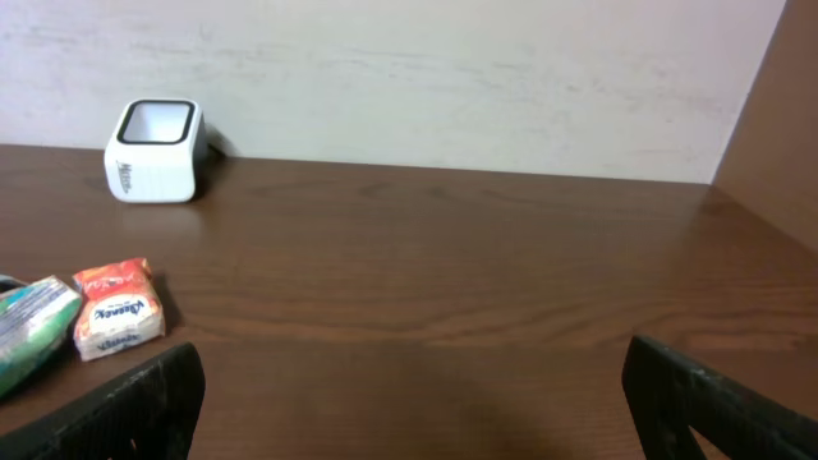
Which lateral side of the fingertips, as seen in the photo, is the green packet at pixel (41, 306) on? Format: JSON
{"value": "left"}
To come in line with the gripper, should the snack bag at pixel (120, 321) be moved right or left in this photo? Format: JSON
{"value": "right"}
